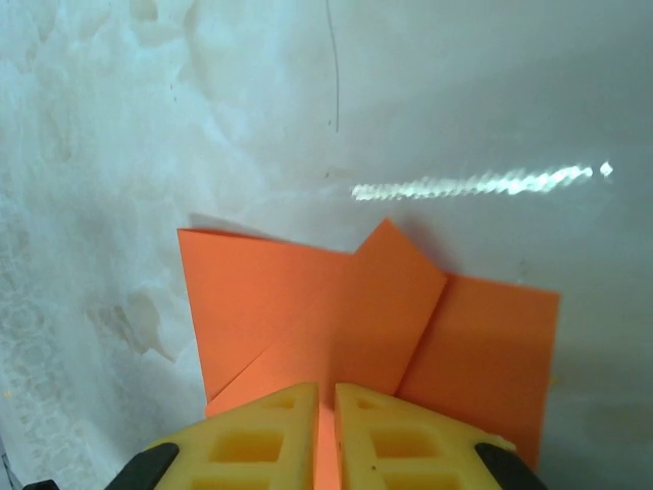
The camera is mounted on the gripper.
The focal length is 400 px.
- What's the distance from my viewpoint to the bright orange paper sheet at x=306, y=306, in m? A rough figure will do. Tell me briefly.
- The bright orange paper sheet at x=306, y=306 appears at a camera distance of 0.09 meters.
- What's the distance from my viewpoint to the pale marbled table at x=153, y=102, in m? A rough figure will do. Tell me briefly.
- The pale marbled table at x=153, y=102 appears at a camera distance of 0.12 meters.
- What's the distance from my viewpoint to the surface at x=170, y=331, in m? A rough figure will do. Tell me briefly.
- The surface at x=170, y=331 appears at a camera distance of 0.14 meters.
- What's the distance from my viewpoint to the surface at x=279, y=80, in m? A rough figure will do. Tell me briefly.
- The surface at x=279, y=80 appears at a camera distance of 0.08 meters.
